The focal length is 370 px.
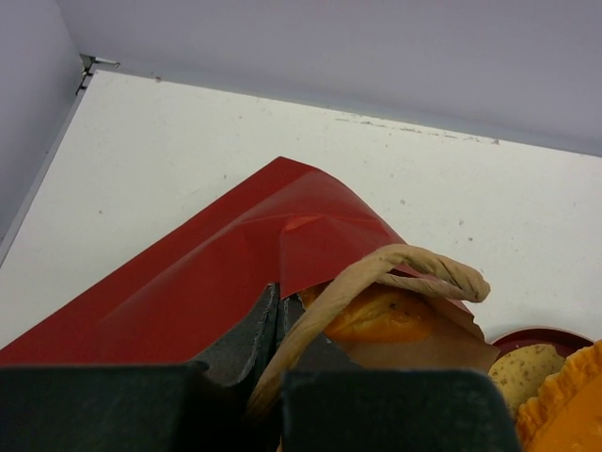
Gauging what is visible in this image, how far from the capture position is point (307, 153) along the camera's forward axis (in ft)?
1.77

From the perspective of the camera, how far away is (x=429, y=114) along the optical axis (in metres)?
0.63

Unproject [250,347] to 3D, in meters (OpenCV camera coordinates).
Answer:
(-0.014, 0.029, 0.091)

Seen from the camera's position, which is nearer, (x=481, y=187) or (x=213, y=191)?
(x=213, y=191)

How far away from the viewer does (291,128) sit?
56.0 cm

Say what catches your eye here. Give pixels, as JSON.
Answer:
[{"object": "pale bun", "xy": [522, 372]}, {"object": "loaf", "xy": [395, 315]}, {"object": "cord handle", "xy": [414, 268]}]

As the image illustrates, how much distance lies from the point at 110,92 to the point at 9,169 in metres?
0.17

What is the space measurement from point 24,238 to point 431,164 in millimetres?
553

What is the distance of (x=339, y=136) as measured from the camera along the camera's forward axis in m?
0.57

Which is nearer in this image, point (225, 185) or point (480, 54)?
point (225, 185)

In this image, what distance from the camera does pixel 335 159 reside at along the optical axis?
545 millimetres

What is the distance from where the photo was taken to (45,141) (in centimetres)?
50.1

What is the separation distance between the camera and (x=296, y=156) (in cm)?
53.4

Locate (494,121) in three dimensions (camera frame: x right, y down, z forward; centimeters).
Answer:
(32.9, -18.8, 63.9)

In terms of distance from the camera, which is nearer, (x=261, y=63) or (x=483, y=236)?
(x=483, y=236)

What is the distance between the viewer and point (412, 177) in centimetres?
55.5

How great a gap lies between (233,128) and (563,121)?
564 mm

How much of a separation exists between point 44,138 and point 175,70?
0.22 metres
